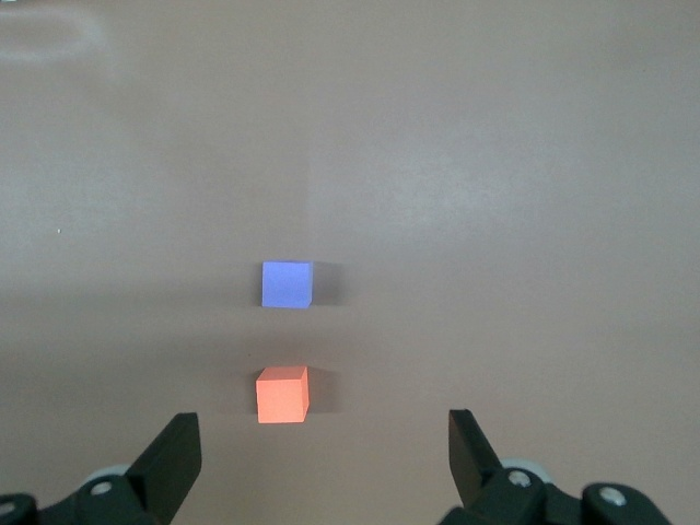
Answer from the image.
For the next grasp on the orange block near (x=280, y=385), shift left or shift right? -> Left
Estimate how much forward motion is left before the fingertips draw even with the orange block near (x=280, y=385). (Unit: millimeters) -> 393mm
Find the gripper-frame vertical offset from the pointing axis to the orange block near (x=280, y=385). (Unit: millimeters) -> 151mm down
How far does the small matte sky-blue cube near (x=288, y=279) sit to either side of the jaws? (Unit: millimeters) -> 70mm left
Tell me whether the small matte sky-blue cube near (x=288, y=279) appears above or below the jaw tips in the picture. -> Above
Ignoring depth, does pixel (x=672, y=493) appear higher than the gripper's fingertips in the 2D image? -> No
